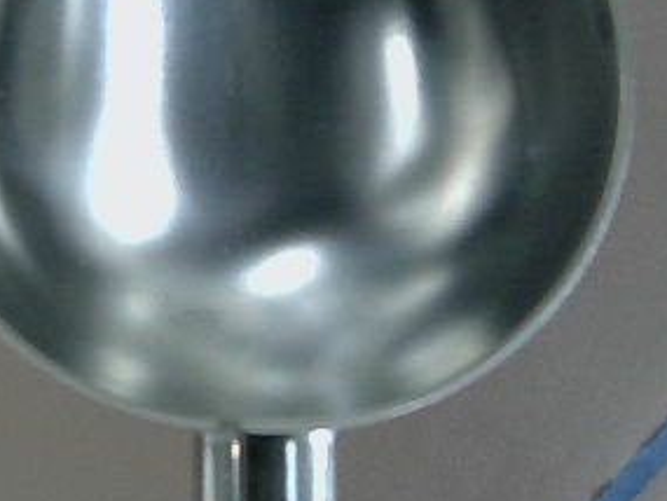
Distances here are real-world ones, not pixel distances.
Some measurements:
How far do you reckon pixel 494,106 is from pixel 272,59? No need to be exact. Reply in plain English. The 3D distance between pixel 494,106 and pixel 272,59 comes to 3 cm.
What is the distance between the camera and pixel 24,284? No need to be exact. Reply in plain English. Looking through the camera, pixel 24,284 is about 14 cm away.
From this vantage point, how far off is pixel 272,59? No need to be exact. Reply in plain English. Along the camera's viewing axis, pixel 272,59 is 15 cm out.
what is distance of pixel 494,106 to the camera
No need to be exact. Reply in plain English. The depth of pixel 494,106 is 16 cm.
